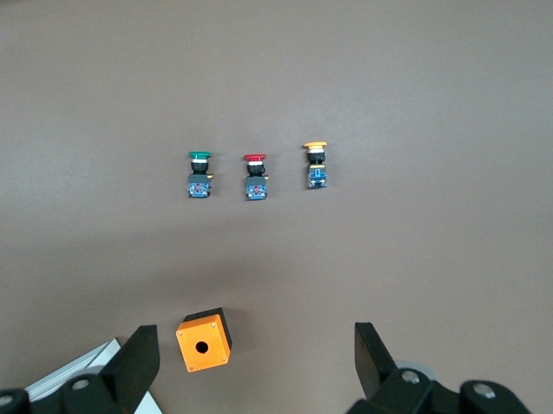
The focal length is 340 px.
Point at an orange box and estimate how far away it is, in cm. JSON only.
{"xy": [202, 334], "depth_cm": 56.1}
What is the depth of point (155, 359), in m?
0.15
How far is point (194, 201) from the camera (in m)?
0.60
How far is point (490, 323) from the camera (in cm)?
62.6
